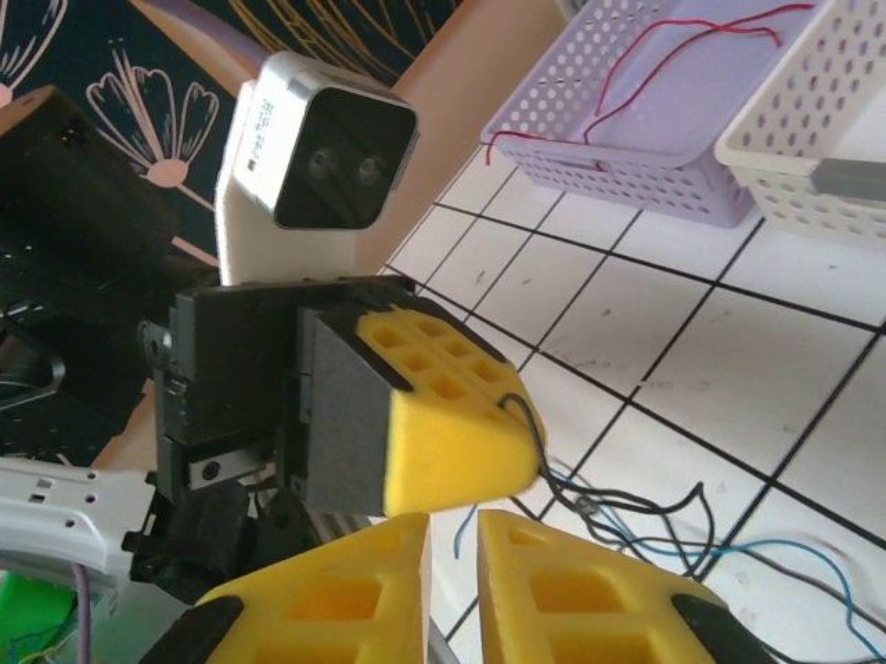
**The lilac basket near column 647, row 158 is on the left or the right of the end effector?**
Right

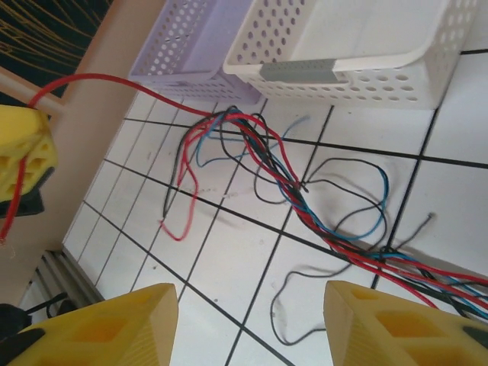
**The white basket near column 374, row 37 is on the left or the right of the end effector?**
Right

